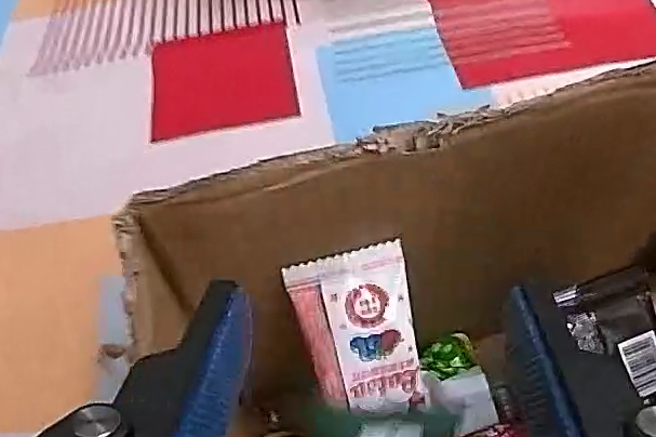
The barcode is the destination. Which way should the pink-and-white sachet be pushed: left or right? -> right
Determine if the open cardboard box near (494, 173) sits right or left of the barcode in the picture. -> left
In this photo, would you say the barcode is down or up from the open cardboard box near (494, 173)? -> down
in the photo, does the pink-and-white sachet have to go down or up to get to the open cardboard box near (494, 173)? -> up
